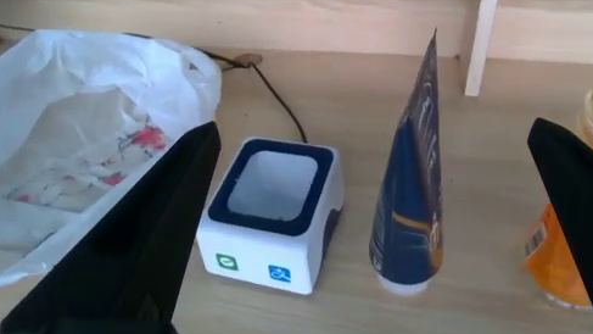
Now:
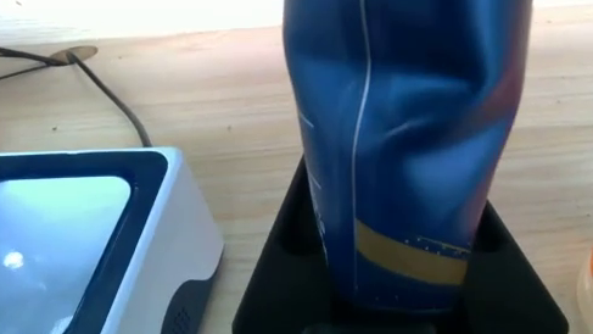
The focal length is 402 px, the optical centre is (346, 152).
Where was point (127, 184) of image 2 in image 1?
[316, 163]
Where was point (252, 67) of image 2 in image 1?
[363, 88]
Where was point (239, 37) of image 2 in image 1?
[355, 61]
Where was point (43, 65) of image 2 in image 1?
[231, 66]
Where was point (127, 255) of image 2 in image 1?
[318, 192]
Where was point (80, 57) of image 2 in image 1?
[255, 64]
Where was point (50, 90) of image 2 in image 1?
[238, 86]
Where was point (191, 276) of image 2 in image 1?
[334, 207]
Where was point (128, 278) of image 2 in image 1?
[319, 201]
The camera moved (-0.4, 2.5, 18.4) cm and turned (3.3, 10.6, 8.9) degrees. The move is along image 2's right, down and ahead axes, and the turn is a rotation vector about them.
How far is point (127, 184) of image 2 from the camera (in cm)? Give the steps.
Same point in image 1: (316, 163)
Lens distortion: small
Corrected for the turn = (316, 163) rotated by (-3.3, -10.6, -8.9) degrees = (243, 198)
Parallax in x = 243 - 127 = 116 px
Pixels from centre = 243 - 346 = -103 px
Depth = (focal length × move right - pixels from centre × move ahead) / parallax = (402 × (-0.4) - (-103) × 18.4) / 116 = (-160.8 - (-1895.2)) / 116 = 1734.4 / 116 = 15.0 cm
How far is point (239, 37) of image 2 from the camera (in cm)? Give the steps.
Same point in image 1: (355, 61)
Lens distortion: small
Corrected for the turn = (355, 61) rotated by (-3.3, -10.6, -8.9) degrees = (268, 89)
Parallax in y = 89 - 37 = 52 px
Pixels from centre = 89 - 152 = -63 px
Depth = (focal length × move down - pixels from centre × move ahead) / parallax = (402 × 2.5 - (-63) × 18.4) / 52 = (1005 - (-1159.2)) / 52 = 2164.2 / 52 = 41.6 cm
